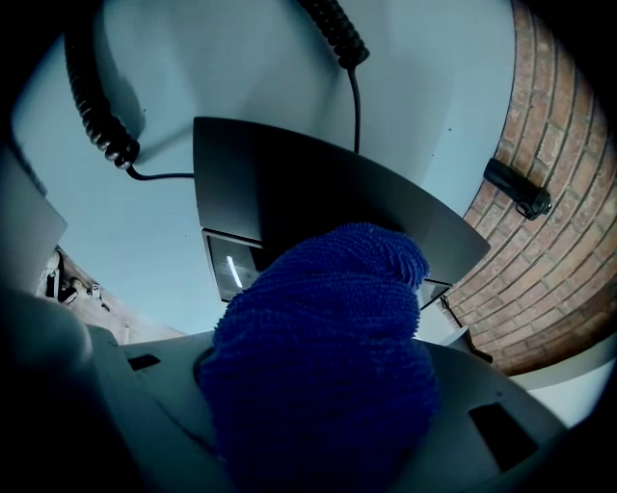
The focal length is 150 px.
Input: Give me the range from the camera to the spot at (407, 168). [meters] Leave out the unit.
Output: 0.12
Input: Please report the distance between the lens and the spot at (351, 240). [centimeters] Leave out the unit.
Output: 8
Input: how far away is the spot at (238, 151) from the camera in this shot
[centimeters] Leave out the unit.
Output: 6
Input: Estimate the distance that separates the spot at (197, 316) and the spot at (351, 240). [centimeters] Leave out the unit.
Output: 21
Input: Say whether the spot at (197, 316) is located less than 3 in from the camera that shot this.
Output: No
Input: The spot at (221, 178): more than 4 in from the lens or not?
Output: No
